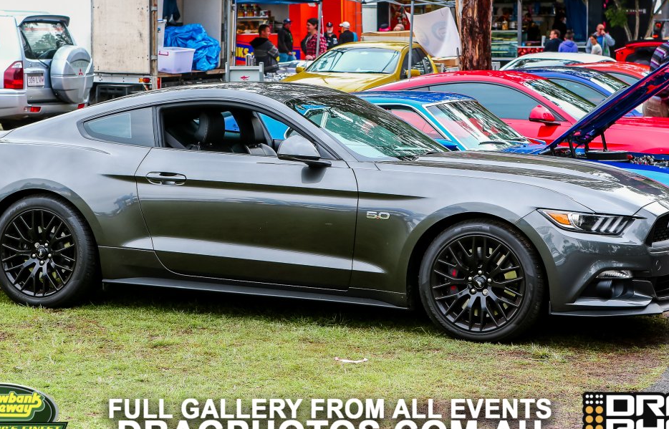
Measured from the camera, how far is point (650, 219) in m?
6.17

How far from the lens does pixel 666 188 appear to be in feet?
22.3

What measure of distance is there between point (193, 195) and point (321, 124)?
905 millimetres

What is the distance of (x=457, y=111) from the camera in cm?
973

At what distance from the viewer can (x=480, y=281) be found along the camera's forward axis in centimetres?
629

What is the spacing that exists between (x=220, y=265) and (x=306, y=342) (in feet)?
2.48

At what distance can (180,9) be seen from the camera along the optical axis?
19.2 m

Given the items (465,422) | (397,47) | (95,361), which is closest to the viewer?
(465,422)

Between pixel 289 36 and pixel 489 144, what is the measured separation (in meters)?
18.1

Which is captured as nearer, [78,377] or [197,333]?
[78,377]

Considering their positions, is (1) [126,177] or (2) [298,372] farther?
(1) [126,177]

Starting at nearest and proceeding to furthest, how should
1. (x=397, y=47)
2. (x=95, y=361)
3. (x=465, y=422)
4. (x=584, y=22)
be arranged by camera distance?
1. (x=465, y=422)
2. (x=95, y=361)
3. (x=397, y=47)
4. (x=584, y=22)

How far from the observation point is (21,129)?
291 inches

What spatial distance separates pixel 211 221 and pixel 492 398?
2.21 metres

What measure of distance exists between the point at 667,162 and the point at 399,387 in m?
4.34

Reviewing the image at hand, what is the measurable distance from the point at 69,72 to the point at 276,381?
11.3 m

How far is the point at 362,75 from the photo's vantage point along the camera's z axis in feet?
57.9

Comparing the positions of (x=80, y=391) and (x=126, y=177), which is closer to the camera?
(x=80, y=391)

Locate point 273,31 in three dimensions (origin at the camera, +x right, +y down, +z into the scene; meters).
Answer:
(-1.92, -5.83, 34.84)

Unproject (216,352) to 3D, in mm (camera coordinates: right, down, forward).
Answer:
(-657, 767, 6165)

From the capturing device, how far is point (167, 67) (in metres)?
17.9

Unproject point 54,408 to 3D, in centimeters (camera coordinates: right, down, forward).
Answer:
(-126, 87, 499)

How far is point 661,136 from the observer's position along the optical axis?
10.2m
